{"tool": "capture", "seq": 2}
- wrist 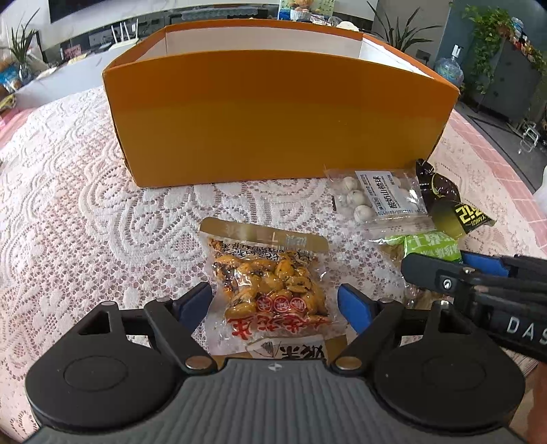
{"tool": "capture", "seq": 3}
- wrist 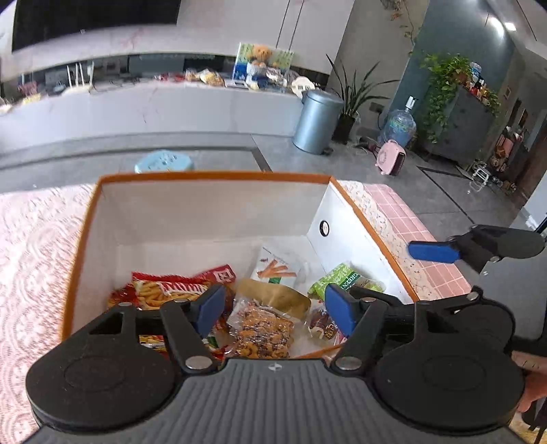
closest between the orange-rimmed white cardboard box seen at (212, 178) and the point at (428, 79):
the orange-rimmed white cardboard box seen at (212, 178)
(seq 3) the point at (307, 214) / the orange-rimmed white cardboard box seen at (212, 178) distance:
158 millimeters
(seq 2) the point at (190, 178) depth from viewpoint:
209 millimeters
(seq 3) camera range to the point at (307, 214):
381 millimeters
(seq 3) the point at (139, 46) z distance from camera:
1146 millimeters
